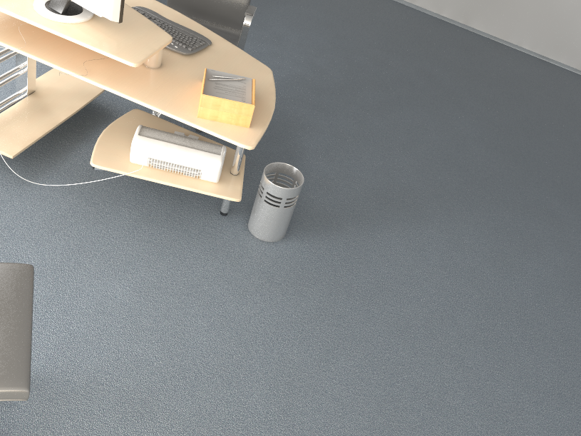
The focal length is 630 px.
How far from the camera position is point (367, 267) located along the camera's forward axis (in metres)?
3.36

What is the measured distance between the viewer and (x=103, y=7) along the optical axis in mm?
2633

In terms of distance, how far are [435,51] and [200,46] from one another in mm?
3342

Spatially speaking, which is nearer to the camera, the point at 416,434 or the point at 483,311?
the point at 416,434

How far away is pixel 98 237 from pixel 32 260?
1.03ft

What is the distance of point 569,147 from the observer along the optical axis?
506 centimetres

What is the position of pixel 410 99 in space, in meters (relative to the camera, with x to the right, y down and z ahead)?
(0.95, -0.94, 4.96)

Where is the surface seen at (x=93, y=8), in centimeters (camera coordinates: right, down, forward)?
(-83, -88, 266)

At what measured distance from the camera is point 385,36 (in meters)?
5.77

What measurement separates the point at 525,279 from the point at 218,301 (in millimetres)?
1835

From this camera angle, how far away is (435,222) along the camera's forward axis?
3819mm

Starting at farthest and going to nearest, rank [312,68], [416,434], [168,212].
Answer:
[312,68], [168,212], [416,434]

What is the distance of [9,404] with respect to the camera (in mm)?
2324

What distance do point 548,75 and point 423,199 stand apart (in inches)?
120

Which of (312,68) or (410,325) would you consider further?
(312,68)

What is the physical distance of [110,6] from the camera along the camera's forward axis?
2620 millimetres

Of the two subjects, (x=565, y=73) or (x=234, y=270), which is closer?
(x=234, y=270)

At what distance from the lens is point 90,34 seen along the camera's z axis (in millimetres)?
2644

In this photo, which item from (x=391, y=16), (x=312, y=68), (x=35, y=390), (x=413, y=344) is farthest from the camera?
(x=391, y=16)

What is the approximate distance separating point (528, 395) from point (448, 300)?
23.8 inches

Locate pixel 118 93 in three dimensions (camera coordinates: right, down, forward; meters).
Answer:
(-0.72, -0.52, 2.67)

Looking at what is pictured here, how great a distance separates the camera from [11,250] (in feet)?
9.32

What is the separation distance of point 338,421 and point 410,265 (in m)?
1.12
